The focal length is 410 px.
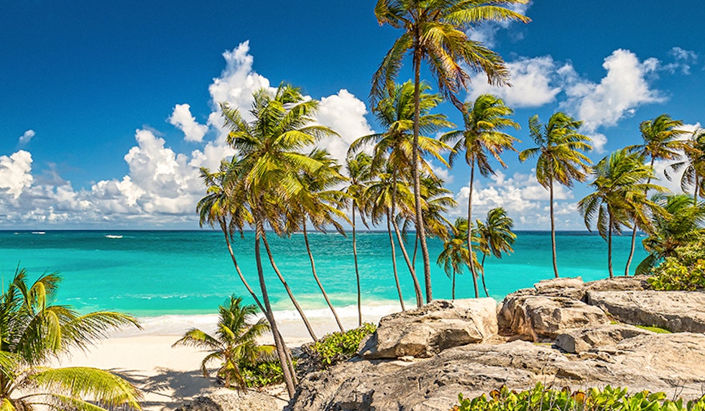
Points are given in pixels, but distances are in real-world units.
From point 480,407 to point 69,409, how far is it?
664cm

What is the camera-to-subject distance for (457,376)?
179 inches

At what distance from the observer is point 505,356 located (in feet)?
16.6

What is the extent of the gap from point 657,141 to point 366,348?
2525 cm

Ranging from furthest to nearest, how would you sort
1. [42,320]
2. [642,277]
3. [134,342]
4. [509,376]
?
[134,342]
[642,277]
[42,320]
[509,376]

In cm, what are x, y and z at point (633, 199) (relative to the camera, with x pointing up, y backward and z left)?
(23, -2219, -1377)

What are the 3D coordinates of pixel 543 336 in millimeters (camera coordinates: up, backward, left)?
(-2394, -7731, -3379)

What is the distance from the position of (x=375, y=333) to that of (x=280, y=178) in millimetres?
6327

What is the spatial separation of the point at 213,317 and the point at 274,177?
68.1 feet

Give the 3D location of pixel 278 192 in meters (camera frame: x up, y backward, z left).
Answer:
(0.37, -12.54, 2.40)

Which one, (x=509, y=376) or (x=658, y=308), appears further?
(x=658, y=308)

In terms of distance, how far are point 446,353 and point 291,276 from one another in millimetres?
46582

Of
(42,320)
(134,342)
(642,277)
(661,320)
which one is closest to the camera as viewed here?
(42,320)

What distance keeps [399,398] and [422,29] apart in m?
10.5

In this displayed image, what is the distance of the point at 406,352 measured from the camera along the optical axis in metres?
6.70

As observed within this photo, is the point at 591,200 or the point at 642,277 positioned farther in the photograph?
the point at 591,200

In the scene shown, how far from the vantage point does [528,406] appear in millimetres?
3064

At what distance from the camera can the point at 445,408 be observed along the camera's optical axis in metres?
3.81

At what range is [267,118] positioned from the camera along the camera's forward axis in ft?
41.5

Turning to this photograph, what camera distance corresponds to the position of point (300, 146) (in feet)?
42.6

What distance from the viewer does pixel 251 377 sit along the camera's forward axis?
16.6 meters

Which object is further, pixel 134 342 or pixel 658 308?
pixel 134 342

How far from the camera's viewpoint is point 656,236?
1975cm
